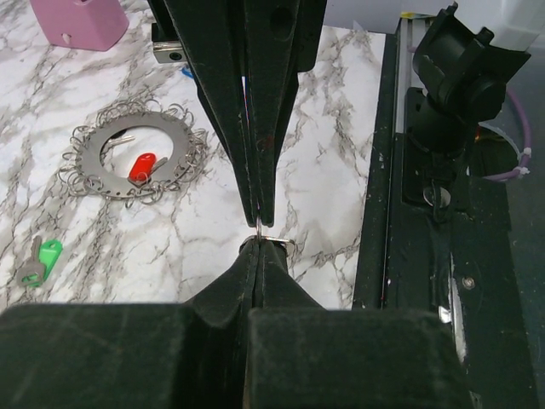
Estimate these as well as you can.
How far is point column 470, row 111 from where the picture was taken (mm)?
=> Approximately 315 mm.
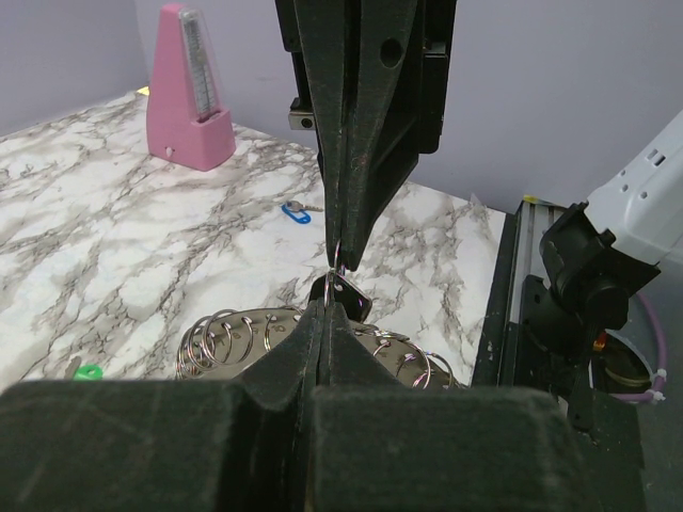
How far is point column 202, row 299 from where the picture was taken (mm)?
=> Approximately 425 mm.
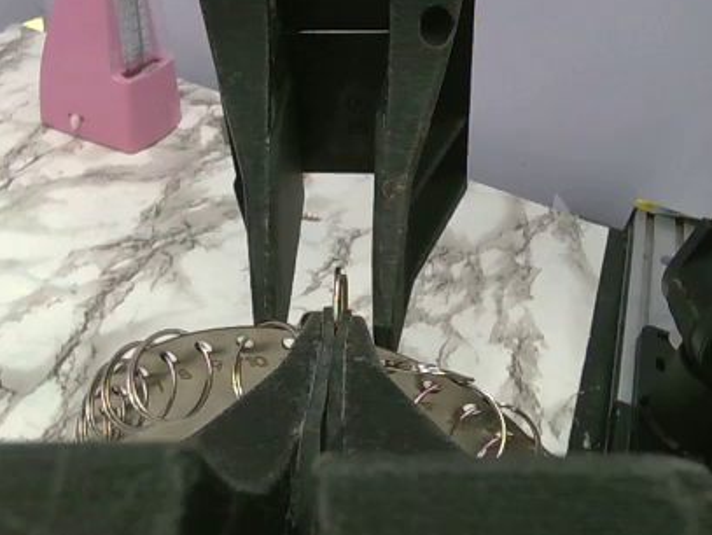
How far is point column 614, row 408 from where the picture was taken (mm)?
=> Approximately 472 mm.
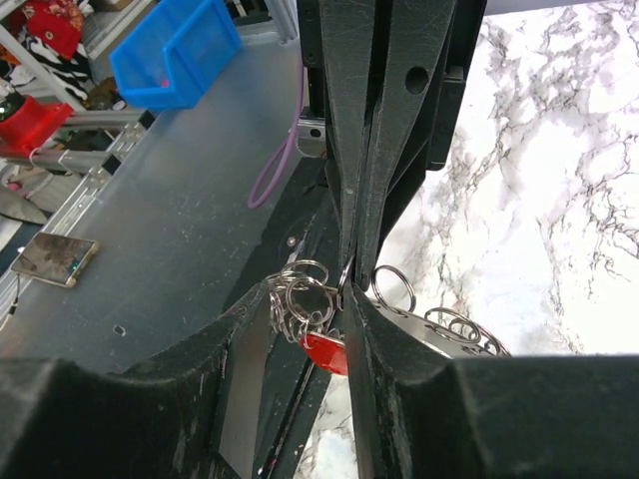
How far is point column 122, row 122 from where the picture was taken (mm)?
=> Approximately 767 mm.
